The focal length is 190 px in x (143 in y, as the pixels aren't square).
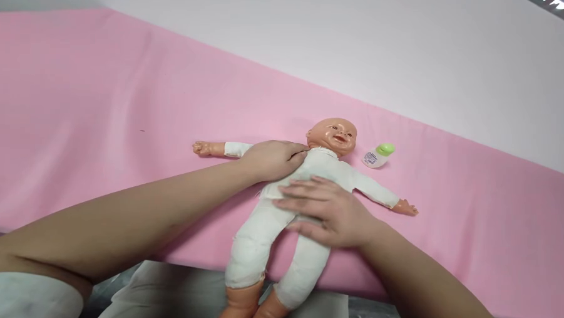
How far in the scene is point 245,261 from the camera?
0.841 ft

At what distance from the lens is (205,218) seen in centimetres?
34.7

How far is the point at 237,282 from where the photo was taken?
10.02 inches

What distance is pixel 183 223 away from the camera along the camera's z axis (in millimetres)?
289

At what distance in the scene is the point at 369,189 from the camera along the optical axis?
0.40 meters

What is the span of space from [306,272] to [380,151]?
0.35m

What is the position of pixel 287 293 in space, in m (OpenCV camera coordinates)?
(0.009, 0.226, 0.252)

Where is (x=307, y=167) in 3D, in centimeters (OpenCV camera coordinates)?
(5.2, 2.2, 37.5)

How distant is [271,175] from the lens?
347mm

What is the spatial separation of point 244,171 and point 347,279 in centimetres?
28.1

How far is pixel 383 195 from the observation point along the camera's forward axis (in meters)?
0.39

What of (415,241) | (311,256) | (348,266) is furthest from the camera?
(415,241)

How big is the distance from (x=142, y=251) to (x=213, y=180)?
0.414 ft

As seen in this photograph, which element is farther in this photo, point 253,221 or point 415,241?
point 415,241

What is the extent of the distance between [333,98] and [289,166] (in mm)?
523

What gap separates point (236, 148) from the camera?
0.42m

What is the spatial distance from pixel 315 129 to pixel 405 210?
31.6cm

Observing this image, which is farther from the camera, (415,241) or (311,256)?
(415,241)

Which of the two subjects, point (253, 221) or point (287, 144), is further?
point (287, 144)

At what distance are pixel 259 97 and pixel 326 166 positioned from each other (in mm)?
380

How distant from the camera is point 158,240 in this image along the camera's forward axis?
27.4cm

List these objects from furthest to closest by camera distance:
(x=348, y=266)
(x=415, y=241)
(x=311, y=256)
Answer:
1. (x=415, y=241)
2. (x=348, y=266)
3. (x=311, y=256)

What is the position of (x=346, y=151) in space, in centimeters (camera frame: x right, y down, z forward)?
(13.8, -2.2, 40.1)
